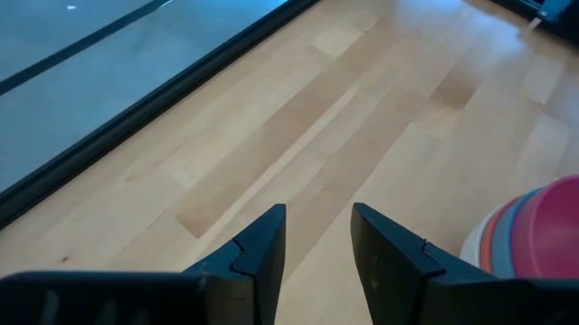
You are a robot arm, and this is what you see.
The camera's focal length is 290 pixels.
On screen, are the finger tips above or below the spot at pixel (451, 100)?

below

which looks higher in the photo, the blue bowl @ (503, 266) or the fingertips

the fingertips

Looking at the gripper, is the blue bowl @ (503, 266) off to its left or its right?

right

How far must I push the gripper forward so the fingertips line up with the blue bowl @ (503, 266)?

roughly 7.7 cm

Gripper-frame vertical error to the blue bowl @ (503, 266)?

8.6 cm down

